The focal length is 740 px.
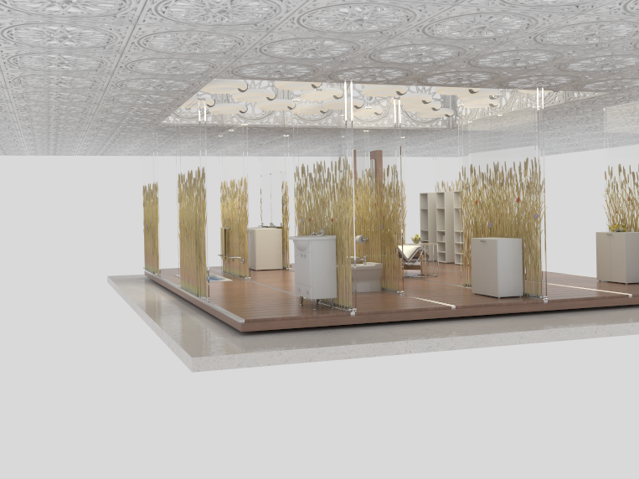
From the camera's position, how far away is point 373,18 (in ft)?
21.3

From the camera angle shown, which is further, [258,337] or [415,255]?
[415,255]

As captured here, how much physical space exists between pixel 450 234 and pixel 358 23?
923cm

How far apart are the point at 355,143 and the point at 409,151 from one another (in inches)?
427

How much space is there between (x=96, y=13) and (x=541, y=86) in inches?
213

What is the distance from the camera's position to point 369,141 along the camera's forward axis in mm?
10526

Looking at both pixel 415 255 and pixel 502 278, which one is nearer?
pixel 502 278

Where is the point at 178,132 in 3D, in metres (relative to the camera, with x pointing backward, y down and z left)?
(-10.81, -1.57, 2.07)

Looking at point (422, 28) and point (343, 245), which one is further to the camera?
point (343, 245)

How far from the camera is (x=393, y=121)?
9.81 meters

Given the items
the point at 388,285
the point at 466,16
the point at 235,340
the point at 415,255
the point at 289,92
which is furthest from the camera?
the point at 289,92

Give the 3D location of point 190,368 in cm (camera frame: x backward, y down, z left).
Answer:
(-668, 116, 116)

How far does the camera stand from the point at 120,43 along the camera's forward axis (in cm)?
709

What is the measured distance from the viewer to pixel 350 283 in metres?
8.24

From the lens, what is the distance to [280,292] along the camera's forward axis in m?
10.3

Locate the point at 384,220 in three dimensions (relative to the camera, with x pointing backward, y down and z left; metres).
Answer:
(-10.15, -0.26, -0.88)

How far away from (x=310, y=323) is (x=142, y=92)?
4.23 m

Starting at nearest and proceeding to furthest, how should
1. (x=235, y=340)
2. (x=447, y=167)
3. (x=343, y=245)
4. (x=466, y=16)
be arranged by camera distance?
(x=466, y=16) < (x=235, y=340) < (x=343, y=245) < (x=447, y=167)

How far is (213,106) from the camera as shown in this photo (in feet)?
43.8

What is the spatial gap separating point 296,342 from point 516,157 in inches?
156

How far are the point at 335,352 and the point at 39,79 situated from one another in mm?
5004

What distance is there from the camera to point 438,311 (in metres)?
8.51

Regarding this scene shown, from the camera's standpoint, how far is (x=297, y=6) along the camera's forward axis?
6.01 meters
